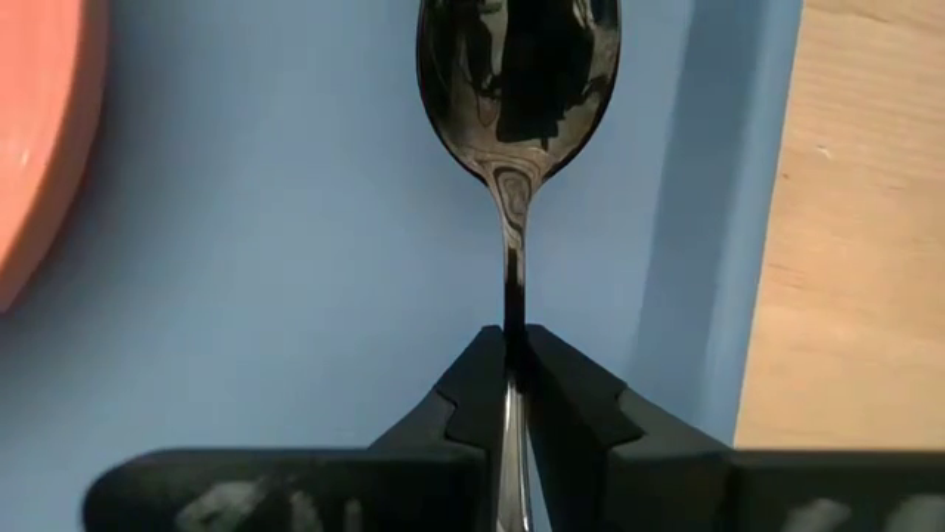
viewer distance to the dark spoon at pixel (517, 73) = 9.2 cm
